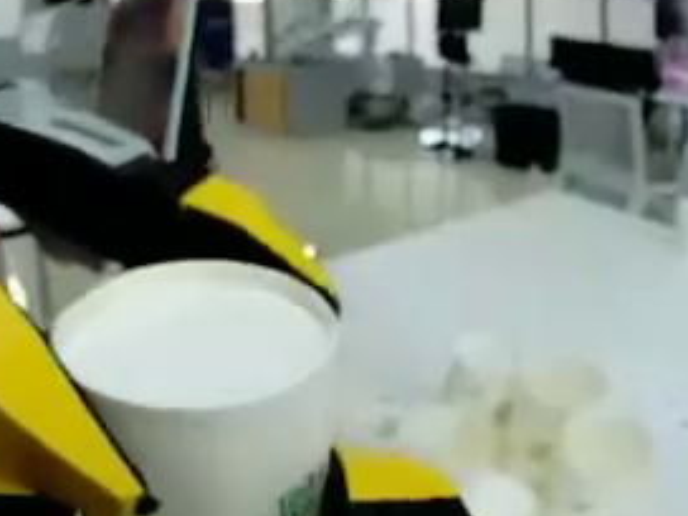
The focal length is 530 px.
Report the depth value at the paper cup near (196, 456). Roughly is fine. 0.08 m.
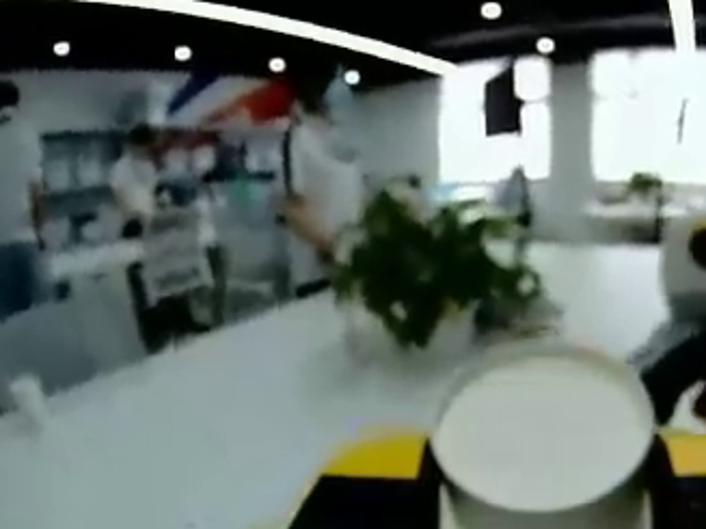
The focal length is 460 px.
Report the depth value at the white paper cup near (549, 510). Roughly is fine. 0.08 m.
